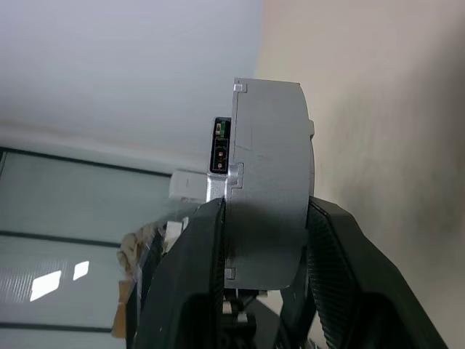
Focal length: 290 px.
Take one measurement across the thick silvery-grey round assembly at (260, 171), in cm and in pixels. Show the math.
Physical size ≈ 7.6 cm
Edge pixels: (254, 287), (266, 80)
Size in pixels = √((266 − 254)² + (287 − 80)²) = 207 px
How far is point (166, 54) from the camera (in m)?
0.94
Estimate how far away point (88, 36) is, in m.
0.90
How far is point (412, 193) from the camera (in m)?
0.20
